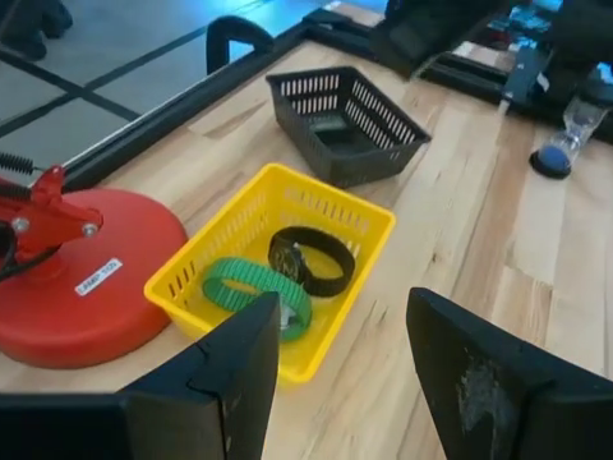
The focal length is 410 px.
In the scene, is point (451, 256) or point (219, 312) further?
point (451, 256)

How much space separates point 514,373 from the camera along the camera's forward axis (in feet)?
0.20

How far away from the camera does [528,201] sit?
0.43 m

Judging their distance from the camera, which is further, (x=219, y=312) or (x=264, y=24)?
(x=264, y=24)

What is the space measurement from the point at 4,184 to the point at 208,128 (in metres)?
0.25

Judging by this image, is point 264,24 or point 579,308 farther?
point 264,24

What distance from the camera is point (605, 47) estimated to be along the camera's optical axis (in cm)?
45.3

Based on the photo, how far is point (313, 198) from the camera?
13.18 inches

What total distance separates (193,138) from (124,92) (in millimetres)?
1842

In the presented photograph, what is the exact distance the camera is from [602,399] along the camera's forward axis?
1.78 inches

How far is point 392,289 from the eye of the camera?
0.34 m

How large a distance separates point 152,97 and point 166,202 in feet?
6.10

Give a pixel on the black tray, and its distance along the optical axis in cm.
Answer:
(346, 122), 48.7 cm

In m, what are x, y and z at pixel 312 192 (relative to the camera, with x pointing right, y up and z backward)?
(0.005, 0.030, -0.332)

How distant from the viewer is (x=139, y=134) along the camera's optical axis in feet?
1.35

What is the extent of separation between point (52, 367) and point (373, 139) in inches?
14.28

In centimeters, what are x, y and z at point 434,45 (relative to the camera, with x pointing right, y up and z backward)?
(7.0, 10.0, -22.3)

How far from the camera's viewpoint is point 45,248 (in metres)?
0.27
